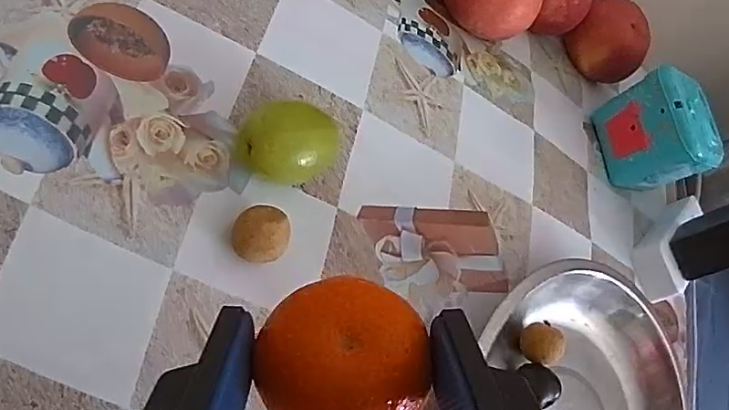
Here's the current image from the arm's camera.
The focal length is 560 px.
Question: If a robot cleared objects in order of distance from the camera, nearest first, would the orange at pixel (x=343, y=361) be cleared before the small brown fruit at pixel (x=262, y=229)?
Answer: Yes.

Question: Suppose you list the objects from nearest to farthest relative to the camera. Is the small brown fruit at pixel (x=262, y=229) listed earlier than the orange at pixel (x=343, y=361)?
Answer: No.

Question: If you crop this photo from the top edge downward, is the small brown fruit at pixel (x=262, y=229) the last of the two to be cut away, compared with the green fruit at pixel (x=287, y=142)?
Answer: Yes.

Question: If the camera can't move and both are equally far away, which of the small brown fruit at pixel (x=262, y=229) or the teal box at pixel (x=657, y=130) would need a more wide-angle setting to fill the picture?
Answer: The teal box.

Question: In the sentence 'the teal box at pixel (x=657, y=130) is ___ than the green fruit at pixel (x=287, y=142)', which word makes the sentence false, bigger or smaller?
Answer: Smaller.

